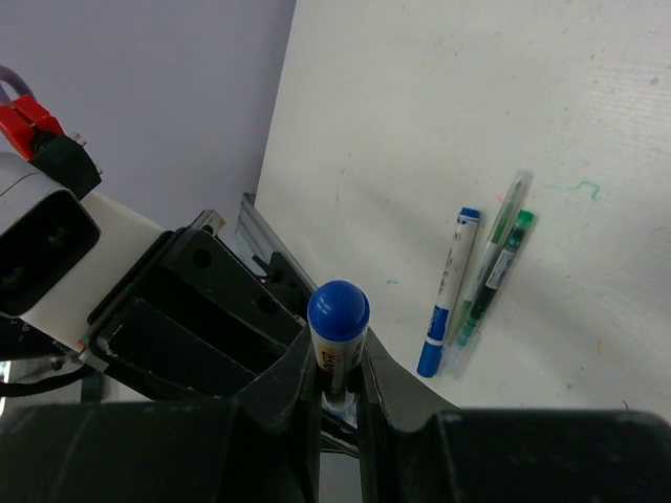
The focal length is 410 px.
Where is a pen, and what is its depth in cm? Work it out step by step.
Location: (469, 217)
Endpoints: (425, 377), (471, 209)
Span in pixels = sqrt((471 - 425)^2 + (377 - 209)^2) = 174 px
True span: about 14.2 cm
Depth = focal length * true span / span in pixels = 410 * 14.2 / 174 = 33.5 cm
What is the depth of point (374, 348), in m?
0.11
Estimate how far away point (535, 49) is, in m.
0.27
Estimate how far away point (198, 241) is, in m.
0.16
